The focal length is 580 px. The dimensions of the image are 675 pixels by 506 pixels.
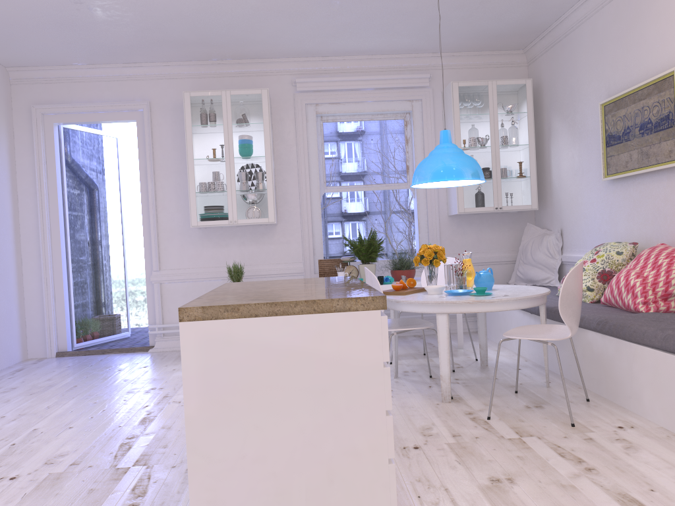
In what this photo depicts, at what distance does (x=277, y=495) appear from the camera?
1.85 meters

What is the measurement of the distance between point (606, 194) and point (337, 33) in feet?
9.02

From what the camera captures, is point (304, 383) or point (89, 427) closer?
point (304, 383)

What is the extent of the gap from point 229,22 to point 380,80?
5.73 ft

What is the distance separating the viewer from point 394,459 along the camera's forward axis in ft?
8.89

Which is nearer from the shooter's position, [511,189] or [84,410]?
[84,410]

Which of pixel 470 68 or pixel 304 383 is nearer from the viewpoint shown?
pixel 304 383

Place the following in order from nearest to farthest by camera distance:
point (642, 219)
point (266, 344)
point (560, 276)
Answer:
point (266, 344)
point (642, 219)
point (560, 276)

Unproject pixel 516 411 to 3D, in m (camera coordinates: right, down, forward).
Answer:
(1.02, 0.90, 3.34)

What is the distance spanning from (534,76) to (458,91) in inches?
36.8

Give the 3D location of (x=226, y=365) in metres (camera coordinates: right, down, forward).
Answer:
(-0.35, 0.35, 1.83)

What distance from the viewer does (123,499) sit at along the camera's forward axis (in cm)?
243

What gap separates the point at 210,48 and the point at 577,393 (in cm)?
437

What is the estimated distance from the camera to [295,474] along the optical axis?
1849mm

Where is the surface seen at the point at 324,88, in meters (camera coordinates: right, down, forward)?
(-0.13, -1.69, 6.00)

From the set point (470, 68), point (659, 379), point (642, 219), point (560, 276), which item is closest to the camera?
point (659, 379)

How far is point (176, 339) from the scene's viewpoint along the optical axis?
602 centimetres

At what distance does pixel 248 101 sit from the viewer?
565cm

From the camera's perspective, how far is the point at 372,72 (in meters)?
6.12

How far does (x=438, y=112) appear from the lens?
617 centimetres

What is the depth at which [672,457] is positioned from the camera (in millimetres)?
2558

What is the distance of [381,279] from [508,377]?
145cm

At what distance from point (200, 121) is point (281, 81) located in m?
1.01
